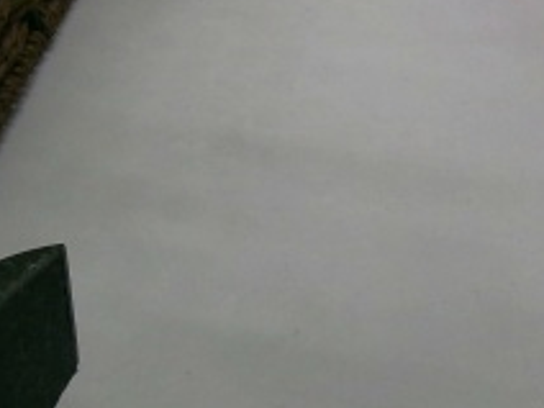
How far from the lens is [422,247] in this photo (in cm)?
18.3

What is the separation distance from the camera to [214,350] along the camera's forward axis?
0.514 feet

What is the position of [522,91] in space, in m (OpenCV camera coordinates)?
(0.104, -0.047, 0.234)

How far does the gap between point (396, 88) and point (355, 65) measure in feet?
0.066

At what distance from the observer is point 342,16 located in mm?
253

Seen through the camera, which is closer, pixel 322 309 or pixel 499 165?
pixel 322 309

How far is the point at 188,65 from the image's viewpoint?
226 mm

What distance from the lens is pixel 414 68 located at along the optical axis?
0.236 meters

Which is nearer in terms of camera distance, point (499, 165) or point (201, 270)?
point (201, 270)

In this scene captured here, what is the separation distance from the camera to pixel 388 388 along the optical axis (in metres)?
0.154

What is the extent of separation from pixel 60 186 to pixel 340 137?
10.0cm

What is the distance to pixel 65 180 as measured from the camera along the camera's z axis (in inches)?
7.41

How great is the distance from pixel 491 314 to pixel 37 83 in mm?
182

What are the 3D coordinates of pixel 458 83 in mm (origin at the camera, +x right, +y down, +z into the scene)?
(77, -50, 233)

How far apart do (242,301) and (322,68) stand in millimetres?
111

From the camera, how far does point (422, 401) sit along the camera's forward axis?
6.02 inches

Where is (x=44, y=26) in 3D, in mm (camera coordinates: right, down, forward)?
(-89, -69, 221)

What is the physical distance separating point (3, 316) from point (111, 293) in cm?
9.7

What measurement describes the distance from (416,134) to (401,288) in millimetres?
68

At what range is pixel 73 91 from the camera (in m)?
0.213

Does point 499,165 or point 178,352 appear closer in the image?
point 178,352

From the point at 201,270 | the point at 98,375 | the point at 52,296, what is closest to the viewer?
the point at 52,296

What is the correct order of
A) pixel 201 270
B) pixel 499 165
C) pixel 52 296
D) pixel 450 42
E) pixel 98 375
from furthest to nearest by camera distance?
pixel 450 42 → pixel 499 165 → pixel 201 270 → pixel 98 375 → pixel 52 296
